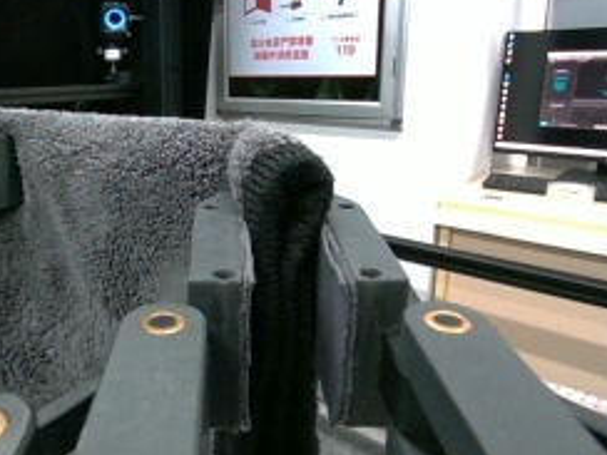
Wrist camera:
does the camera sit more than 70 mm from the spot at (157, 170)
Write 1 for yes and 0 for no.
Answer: 1
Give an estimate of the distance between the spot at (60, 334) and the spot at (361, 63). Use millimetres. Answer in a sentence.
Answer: The straight-line distance between the spot at (60, 334) and the spot at (361, 63) is 1357 mm.
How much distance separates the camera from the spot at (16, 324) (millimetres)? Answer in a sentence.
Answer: The spot at (16, 324) is at a depth of 170 mm.
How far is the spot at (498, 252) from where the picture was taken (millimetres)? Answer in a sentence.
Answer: The estimated depth of the spot at (498, 252) from the camera is 1384 mm.
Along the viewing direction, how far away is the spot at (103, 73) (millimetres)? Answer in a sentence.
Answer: The distance from the camera to the spot at (103, 73) is 1417 mm.
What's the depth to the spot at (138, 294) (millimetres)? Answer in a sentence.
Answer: The range from the camera to the spot at (138, 294) is 132 mm.
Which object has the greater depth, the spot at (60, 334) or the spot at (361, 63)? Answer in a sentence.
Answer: Of the spot at (60, 334) and the spot at (361, 63), the camera is farther from the spot at (361, 63).
